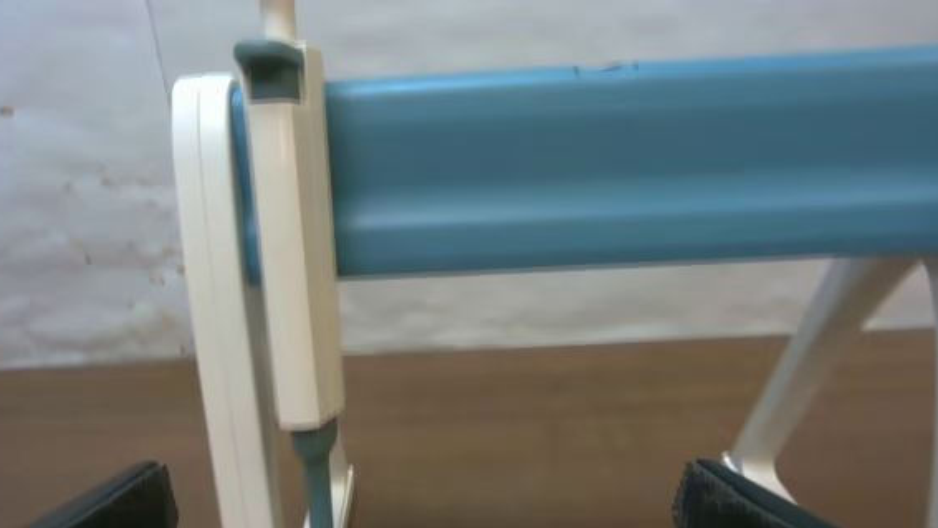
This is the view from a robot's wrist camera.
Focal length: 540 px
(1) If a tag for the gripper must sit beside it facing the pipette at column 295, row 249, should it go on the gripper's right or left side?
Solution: left
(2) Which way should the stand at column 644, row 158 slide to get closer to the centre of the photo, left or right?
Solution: left
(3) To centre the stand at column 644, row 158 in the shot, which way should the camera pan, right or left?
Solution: right
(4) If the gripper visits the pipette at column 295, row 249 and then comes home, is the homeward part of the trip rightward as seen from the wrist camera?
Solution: yes
